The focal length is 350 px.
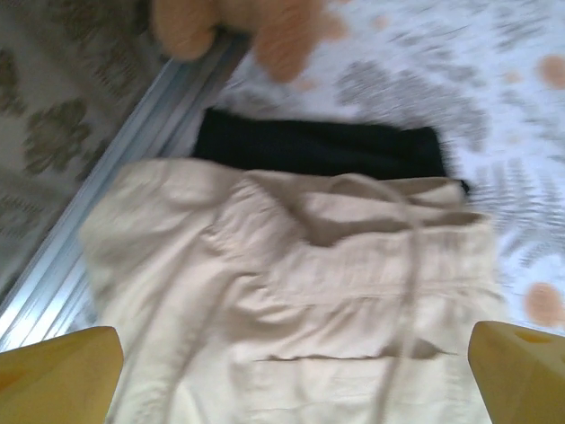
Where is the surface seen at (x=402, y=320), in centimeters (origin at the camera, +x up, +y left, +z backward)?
(-7.1, -7.9, -22.7)

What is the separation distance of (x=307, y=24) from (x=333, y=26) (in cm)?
9.5

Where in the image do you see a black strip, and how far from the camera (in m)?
(321,145), 0.291 m

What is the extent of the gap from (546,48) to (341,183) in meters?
0.296

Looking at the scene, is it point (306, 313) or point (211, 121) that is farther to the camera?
point (211, 121)

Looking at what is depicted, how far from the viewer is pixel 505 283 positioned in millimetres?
316

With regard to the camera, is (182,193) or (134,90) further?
(134,90)

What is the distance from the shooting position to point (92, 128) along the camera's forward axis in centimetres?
30.3

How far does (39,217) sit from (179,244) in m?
0.155

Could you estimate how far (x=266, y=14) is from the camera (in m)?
0.241

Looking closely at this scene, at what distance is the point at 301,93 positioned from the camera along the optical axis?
0.319 metres

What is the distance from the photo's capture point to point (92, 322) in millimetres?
271

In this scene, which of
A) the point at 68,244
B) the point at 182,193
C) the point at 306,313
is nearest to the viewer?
the point at 306,313

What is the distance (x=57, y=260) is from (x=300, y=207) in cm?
20.8

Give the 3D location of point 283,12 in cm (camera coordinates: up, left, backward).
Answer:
(13.8, -0.1, -23.9)

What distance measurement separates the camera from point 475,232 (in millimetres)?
223

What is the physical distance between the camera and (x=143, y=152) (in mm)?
300

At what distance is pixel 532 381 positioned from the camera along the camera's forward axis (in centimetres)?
7.0

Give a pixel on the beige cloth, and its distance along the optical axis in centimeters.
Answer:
(294, 267), 20.5 centimeters
